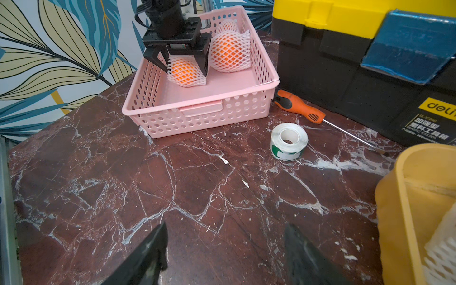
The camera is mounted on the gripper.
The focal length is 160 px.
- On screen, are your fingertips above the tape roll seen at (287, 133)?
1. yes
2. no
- 2
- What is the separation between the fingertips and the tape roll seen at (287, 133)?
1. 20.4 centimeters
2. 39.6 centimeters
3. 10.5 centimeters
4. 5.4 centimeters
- 1
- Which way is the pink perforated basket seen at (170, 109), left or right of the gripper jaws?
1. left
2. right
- 1
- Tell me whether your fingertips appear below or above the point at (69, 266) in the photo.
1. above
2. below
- 1
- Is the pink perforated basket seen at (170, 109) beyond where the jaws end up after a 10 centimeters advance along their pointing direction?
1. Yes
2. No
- 1
